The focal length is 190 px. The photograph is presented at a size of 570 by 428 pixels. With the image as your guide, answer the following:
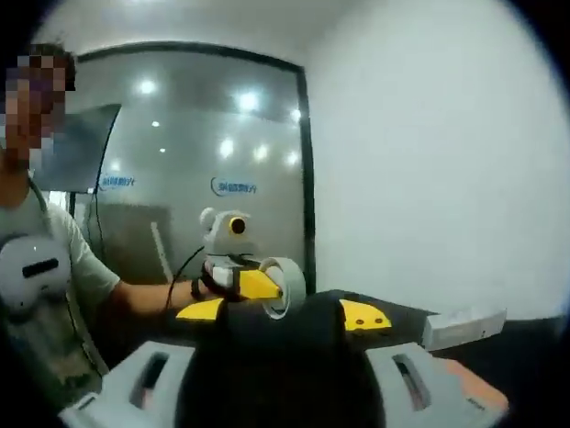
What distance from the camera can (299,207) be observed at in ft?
3.678

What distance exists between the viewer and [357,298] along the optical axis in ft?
2.340

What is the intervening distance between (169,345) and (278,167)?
1.074m

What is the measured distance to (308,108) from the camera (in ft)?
3.823

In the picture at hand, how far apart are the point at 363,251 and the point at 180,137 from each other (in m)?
1.046

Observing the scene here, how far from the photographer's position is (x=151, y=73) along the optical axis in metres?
0.745

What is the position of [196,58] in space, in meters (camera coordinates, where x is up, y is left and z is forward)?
(1.039, 0.587, 0.877)

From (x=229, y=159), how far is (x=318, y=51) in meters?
1.044

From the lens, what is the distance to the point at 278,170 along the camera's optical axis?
3.534ft

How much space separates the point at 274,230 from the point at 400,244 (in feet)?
2.109

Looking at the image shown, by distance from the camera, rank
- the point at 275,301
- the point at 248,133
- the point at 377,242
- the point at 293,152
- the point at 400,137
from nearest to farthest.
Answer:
the point at 275,301
the point at 400,137
the point at 377,242
the point at 248,133
the point at 293,152

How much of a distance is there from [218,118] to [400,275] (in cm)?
114.9

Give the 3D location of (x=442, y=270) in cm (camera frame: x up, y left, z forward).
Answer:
(-18.3, -50.7, 44.8)

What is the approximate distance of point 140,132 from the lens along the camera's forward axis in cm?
74.2

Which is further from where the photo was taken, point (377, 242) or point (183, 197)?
point (183, 197)

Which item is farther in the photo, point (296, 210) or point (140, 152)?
point (296, 210)

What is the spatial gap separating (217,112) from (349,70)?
78.0cm

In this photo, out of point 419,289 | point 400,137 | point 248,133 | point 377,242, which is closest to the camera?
point 419,289

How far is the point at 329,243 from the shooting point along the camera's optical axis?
98.3 centimetres

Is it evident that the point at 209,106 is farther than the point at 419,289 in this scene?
Yes

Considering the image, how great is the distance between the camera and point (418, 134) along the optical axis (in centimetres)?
53.5

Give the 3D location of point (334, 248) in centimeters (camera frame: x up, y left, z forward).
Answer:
(-17.5, -25.1, 95.1)

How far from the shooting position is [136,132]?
73.0 centimetres
